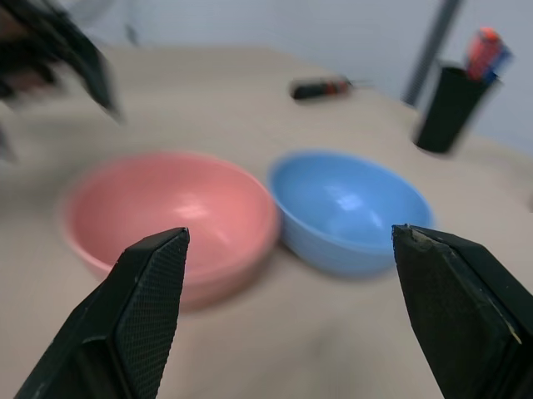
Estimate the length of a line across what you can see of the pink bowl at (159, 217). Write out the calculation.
Actual size ≈ 13.9 cm
Edges: (76, 185), (261, 256)
Size in the image = √((261 - 76)² + (256 - 185)²) = 198 px
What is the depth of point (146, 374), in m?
0.067
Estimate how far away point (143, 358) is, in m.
0.066
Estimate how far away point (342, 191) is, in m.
0.321
